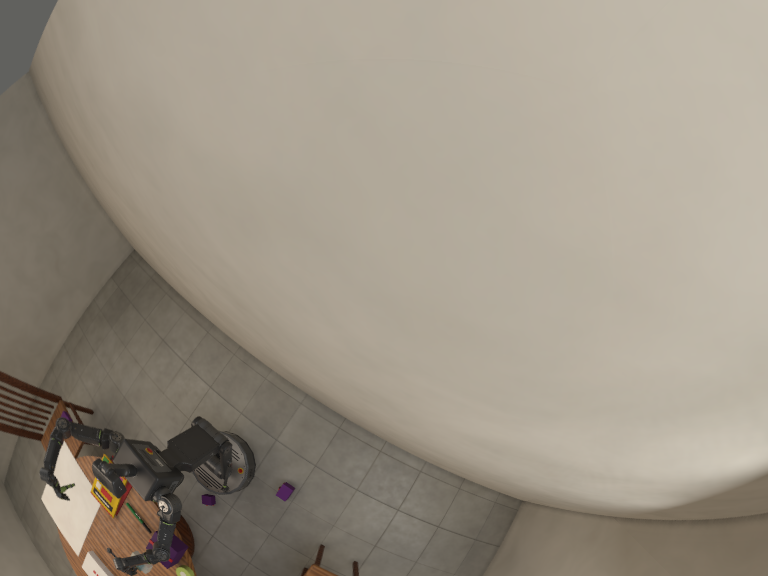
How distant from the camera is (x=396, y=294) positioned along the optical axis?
255mm

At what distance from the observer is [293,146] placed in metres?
0.174

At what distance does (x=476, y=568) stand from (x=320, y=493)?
5.045 feet

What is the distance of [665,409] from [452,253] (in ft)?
0.847

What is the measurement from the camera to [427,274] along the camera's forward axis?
0.690ft

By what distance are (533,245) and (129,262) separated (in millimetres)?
4107

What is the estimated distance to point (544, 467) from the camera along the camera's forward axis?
1.708 feet

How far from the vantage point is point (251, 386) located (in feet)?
7.322

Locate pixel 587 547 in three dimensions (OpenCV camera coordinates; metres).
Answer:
(1.237, 1.578, 0.946)

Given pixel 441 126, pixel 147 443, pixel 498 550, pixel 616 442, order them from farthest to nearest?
pixel 498 550 → pixel 147 443 → pixel 616 442 → pixel 441 126

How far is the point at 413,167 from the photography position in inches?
5.67

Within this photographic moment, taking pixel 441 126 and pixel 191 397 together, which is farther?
pixel 191 397

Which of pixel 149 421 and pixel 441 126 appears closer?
pixel 441 126

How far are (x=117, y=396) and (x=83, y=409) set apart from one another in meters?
0.463

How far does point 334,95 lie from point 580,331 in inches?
8.26

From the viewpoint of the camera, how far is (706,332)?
3.84 inches

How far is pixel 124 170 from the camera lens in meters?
0.457

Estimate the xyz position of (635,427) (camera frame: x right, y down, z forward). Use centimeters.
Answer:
(27.8, 15.4, 21.1)

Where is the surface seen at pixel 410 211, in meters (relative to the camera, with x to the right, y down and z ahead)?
(0.016, -0.046, 0.171)

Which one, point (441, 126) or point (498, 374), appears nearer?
point (441, 126)

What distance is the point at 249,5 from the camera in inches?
3.69

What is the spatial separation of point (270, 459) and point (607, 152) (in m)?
2.563

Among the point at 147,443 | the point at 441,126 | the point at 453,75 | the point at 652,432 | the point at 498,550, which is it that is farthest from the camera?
the point at 498,550
